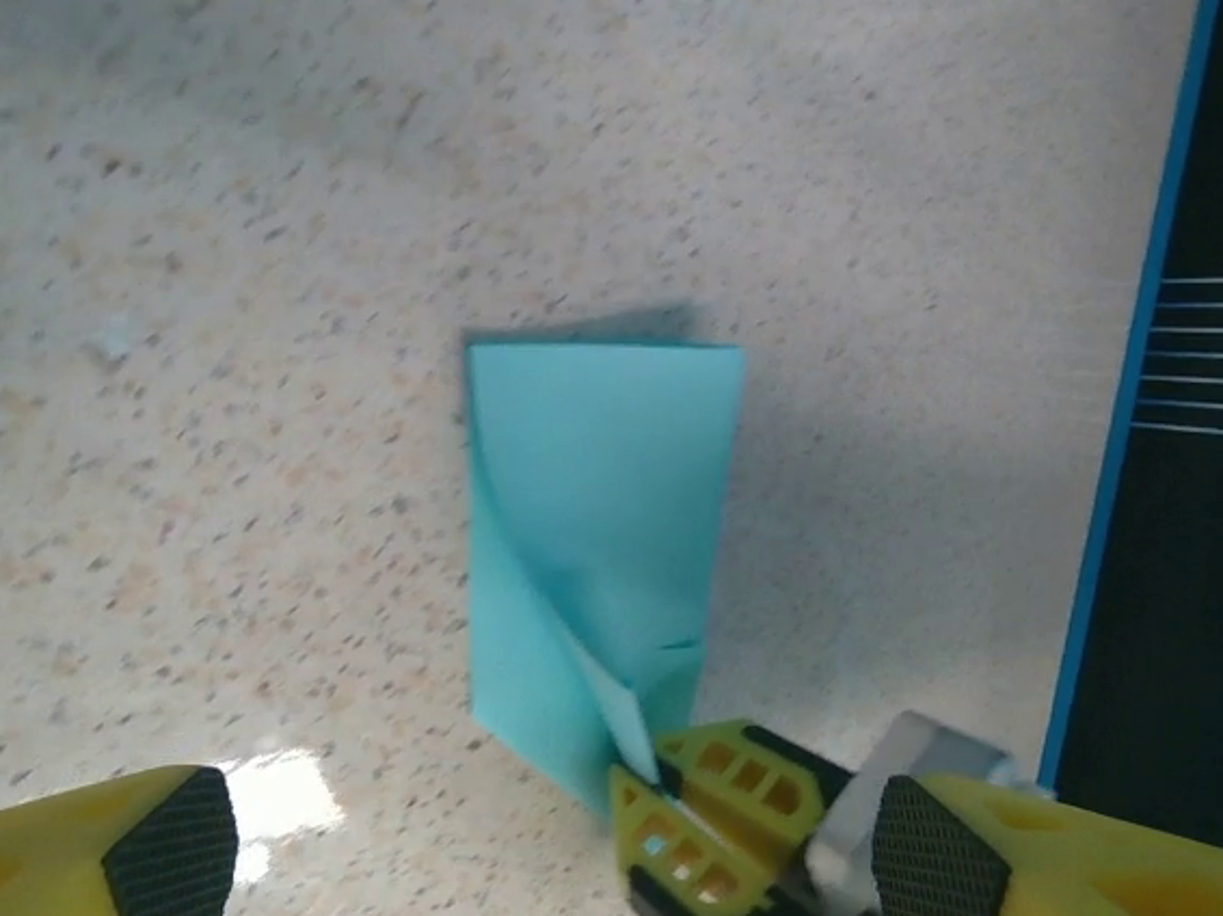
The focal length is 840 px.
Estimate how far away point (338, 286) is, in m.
0.183
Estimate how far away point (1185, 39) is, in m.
0.556
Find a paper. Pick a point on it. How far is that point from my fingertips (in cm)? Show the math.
Where the fingertips would meet: at (553, 809), depth: about 9.3 cm
Paper: at (601, 446), depth: about 24.5 cm
Forward = object depth - fingertip depth = 24.5 - 9.3 = 15.2 cm
Right of the fingertips: about 1.6 cm
Down from the fingertips: about -5.0 cm
Distance = sqrt(forward^2 + right^2 + down^2) = sqrt(15.2^2 + 1.6^2 + (-5.0)^2) = 16.1 cm
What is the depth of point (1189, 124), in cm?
63.6
